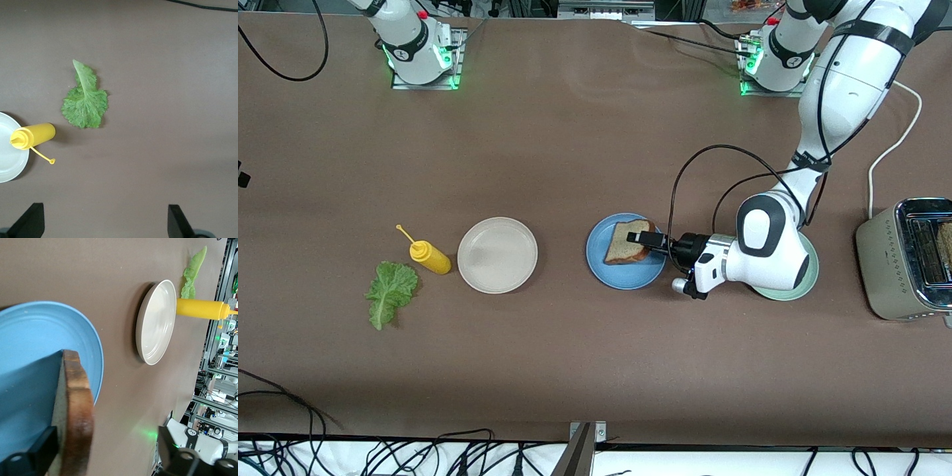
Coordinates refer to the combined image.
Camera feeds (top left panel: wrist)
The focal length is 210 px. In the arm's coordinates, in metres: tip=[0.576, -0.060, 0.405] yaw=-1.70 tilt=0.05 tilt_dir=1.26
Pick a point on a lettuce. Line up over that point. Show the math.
Lettuce: pixel (85, 101)
Spot straight below the gripper: (124, 138)
Gap right in the picture ≈ -0.095 m
Gap up in the picture ≈ 0.097 m
Picture right, in the arm's axes = (cos(yaw), sin(yaw)) = (cos(-1.70), sin(-1.70)) = (-0.129, -0.992)
Picture up, in the arm's axes = (-sin(yaw), cos(yaw)) = (0.992, -0.129)
Move = gap right × picture right + gap up × picture up = -0.095 × (-0.129, -0.992) + 0.097 × (0.992, -0.129) = (0.108, 0.082) m
New position = tip + move = (0.576, -0.060) + (0.108, 0.082) = (0.684, 0.022) m
Distance to move = √(0.108² + 0.082²) = 0.136 m
Lined up to begin with (within 0.02 m)? 0.136 ≥ 0.02, so no
